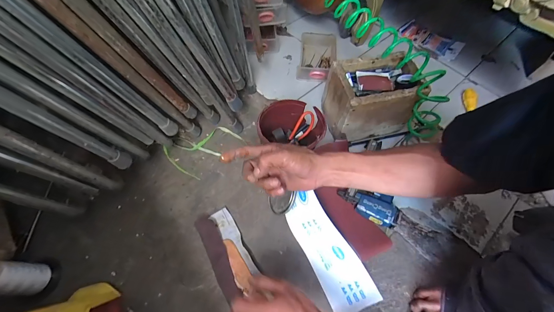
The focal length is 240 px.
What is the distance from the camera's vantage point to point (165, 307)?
486 mm

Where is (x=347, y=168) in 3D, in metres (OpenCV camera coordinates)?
(0.113, 0.020, 0.394)

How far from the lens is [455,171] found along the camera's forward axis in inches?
14.57

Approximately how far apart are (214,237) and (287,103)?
342 millimetres

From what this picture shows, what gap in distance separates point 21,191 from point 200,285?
0.35m

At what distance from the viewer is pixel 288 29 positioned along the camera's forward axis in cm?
96.3

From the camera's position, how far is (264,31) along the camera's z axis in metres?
0.76

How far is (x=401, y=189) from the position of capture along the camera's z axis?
1.273 ft

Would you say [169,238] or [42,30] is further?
[169,238]

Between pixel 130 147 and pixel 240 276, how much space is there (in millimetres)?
361

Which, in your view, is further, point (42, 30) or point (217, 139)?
point (217, 139)

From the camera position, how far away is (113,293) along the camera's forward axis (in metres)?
0.47

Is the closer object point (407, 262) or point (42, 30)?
point (42, 30)

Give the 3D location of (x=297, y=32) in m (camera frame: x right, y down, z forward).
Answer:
(0.083, -0.489, 0.970)

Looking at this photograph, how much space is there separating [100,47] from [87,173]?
226mm

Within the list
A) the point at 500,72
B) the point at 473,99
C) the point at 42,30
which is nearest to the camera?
the point at 42,30

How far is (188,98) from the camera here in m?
0.57

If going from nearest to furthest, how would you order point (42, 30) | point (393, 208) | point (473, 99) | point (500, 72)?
1. point (42, 30)
2. point (393, 208)
3. point (473, 99)
4. point (500, 72)

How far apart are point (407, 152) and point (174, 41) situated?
43.7cm

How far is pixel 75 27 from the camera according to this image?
33.2cm

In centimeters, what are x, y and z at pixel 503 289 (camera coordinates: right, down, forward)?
(21.6, 12.7, 23.3)

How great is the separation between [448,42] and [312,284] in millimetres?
956

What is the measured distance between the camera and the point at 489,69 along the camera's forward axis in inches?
33.38
